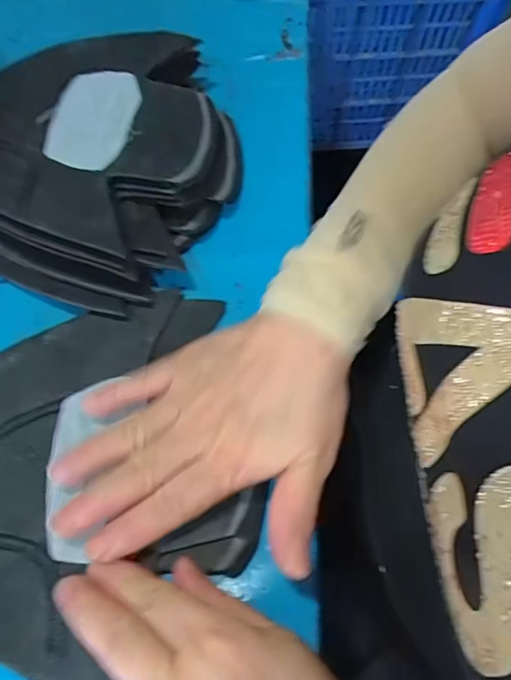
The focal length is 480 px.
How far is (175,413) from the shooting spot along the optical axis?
245mm

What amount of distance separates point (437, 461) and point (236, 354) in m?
0.111

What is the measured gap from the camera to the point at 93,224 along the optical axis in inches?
11.30

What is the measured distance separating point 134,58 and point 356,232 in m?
0.235

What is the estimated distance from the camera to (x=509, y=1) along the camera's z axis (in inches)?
28.84

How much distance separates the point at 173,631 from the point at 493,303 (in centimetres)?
17.6

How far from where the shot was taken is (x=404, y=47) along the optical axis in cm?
78.7

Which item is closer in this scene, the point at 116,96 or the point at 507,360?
the point at 507,360

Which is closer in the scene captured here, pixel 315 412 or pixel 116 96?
pixel 315 412

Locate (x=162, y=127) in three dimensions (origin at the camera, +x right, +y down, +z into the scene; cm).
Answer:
(-6.4, -14.7, 33.2)

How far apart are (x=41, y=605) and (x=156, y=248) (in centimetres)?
20.2

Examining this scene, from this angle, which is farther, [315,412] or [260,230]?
[260,230]

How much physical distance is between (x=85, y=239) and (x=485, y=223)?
8.28 inches

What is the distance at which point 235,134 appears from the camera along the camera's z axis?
0.379m

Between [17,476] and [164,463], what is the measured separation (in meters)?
0.085

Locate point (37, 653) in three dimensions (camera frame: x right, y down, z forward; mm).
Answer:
(-99, 142, 219)

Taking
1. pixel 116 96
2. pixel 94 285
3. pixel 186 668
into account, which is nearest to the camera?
pixel 186 668

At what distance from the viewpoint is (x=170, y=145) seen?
0.326m

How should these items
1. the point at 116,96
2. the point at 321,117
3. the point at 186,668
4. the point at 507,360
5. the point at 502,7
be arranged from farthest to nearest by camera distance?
1. the point at 321,117
2. the point at 502,7
3. the point at 116,96
4. the point at 186,668
5. the point at 507,360

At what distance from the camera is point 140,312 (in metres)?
0.302

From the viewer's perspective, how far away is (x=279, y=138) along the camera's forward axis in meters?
0.390

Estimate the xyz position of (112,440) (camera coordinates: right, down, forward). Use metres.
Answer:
(-0.073, 0.051, 0.246)

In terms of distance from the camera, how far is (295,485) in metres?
0.229
